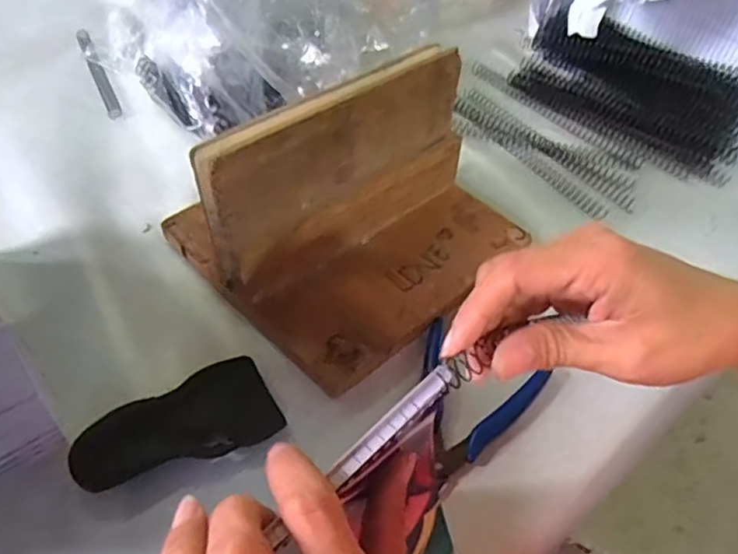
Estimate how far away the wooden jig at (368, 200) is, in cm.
43.1
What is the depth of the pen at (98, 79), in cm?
62.8
